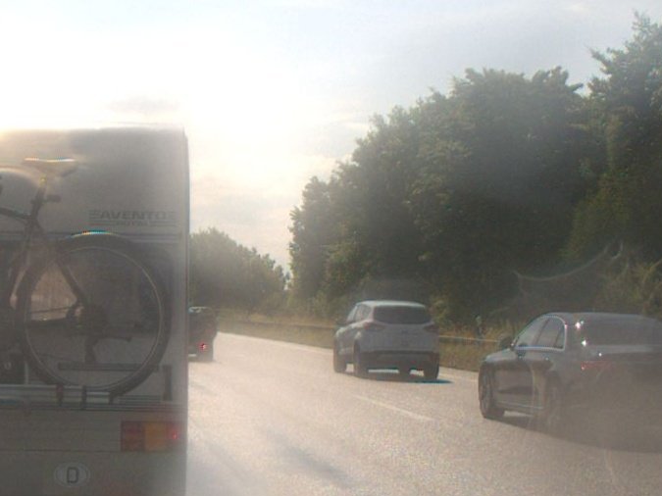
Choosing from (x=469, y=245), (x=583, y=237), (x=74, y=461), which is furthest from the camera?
(x=469, y=245)

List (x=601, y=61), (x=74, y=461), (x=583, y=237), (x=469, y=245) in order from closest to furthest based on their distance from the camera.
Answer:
(x=74, y=461)
(x=583, y=237)
(x=601, y=61)
(x=469, y=245)

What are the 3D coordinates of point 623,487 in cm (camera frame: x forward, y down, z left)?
(1408, 198, -251)

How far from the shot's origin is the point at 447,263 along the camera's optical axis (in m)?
62.9

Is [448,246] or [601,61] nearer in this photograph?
[601,61]

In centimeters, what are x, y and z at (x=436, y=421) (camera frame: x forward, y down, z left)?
(2144, 222, -140)

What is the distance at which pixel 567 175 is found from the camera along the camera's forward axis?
50210 millimetres

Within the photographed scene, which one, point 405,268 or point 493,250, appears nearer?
point 493,250

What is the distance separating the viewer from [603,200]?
45.9 metres

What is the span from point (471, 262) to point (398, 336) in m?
26.1

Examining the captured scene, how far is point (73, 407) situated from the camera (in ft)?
23.2

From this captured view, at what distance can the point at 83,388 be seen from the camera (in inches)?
270

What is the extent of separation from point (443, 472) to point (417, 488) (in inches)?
40.2

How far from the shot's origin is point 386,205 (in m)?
68.8

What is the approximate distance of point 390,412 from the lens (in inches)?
919

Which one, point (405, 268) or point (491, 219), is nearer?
point (491, 219)

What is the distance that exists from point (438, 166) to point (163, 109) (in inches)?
1804

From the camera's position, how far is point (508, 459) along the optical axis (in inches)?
650

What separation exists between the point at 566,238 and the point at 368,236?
78.2ft

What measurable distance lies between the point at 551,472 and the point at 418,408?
8978mm

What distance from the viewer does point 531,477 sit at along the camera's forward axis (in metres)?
14.7

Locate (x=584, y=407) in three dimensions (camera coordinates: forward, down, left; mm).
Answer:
(19208, 1804, -2965)

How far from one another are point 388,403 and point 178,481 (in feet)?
61.0
